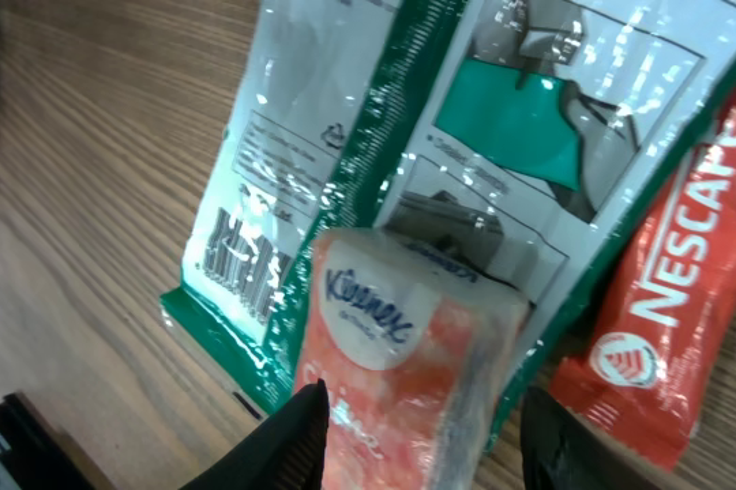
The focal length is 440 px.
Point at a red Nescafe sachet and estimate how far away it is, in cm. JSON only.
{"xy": [673, 300], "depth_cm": 9.6}
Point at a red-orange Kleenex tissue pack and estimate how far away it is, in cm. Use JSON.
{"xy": [400, 368], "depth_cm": 10.1}
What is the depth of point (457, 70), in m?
0.113
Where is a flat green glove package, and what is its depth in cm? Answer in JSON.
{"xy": [400, 136], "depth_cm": 12.5}
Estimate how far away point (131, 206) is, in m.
0.215
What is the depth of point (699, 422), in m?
0.110
